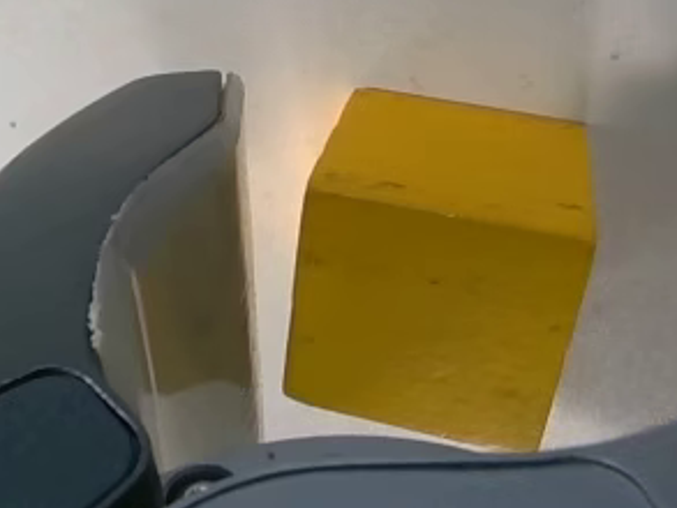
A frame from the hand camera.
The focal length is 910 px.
Q1. camera-to-spot at <414, 238> minus camera-to-spot at <493, 486>?
A1. 6.3 centimetres.

Q2. camera-to-spot at <611, 123> minus camera-to-spot at <58, 241>?
A2. 7.3 centimetres.

Q3. camera-to-spot at <423, 123> minus camera-to-spot at <544, 245>?
A3. 2.8 centimetres.

Q4. depth of the spot at <1, 486>
A4. 6.5 centimetres.

Q5. Estimate how far the spot at <544, 245> lies from the spot at <423, 123> in the physical scene.
A5. 3.7 centimetres.

Q6. What distance separates the spot at <611, 123> from the spot at <493, 486>?
A6. 10.8 centimetres.

Q7. How far from the spot at <58, 241> is the spot at <1, 486>?
A7. 2.7 centimetres.

